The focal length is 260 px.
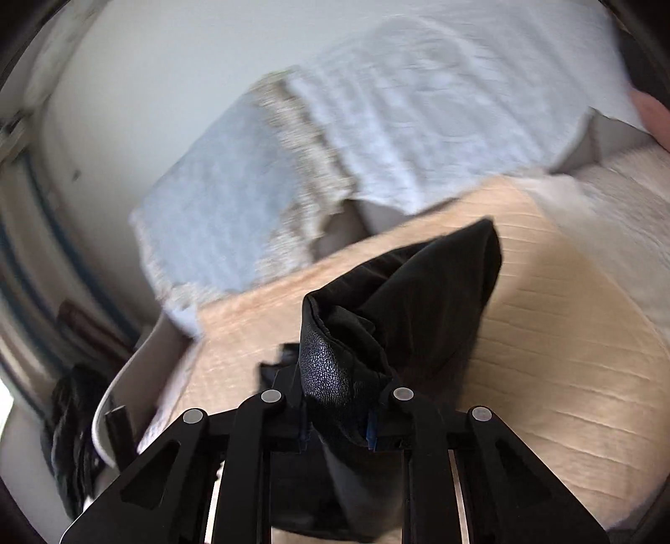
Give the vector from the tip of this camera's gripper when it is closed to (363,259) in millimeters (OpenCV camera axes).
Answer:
(63, -80, 424)

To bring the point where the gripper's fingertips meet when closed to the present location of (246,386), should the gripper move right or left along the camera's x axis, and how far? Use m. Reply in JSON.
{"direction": "left", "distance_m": 0.160}

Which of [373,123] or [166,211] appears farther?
[166,211]

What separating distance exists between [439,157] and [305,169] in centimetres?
28.9

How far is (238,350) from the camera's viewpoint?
0.538m

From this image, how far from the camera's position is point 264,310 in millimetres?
623

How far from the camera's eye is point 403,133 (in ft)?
1.504

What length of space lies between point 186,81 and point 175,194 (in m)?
0.396

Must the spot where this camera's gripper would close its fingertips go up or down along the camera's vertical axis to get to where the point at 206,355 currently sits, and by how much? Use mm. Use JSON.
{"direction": "down", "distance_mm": 162}

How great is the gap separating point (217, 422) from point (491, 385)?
26.4cm

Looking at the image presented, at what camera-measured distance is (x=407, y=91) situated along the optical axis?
1.378 feet

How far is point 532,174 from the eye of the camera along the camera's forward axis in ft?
1.157

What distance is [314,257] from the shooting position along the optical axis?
1.935 feet

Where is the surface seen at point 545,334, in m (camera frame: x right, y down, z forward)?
(0.242, 0.064, 0.216)

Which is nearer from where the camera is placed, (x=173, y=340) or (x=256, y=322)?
(x=256, y=322)

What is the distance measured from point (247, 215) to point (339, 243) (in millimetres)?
232

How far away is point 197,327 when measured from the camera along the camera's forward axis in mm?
765

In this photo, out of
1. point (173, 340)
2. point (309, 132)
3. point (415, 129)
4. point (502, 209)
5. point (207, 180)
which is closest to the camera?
point (502, 209)

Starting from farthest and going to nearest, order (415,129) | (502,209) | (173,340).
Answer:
(173,340)
(415,129)
(502,209)

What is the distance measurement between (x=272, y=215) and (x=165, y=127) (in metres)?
0.597

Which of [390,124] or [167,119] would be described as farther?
[167,119]

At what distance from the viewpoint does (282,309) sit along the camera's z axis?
22.92 inches

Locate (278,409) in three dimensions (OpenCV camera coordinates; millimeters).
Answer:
(-17, 41, 73)

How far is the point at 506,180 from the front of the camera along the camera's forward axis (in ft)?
1.272

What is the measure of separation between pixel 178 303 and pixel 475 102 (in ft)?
3.277

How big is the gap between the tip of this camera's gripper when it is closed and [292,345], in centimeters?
30.4

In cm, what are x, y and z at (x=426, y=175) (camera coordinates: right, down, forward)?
(19.1, -21.4, 47.2)
